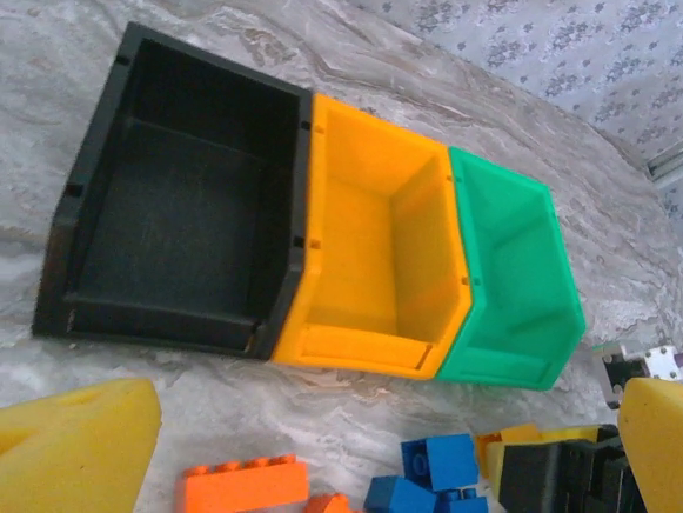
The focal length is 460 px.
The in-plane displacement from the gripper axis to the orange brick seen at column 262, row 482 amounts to 6.5 cm to the left and 15.2 cm down.
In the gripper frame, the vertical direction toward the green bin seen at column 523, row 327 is down.
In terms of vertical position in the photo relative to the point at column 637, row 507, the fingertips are further up.
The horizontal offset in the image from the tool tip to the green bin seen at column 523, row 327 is 12.3 cm to the right.
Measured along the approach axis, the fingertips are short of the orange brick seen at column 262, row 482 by 9.1 cm.
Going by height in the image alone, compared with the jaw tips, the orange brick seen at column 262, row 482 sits lower.
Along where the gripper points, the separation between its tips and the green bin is 26.8 cm.
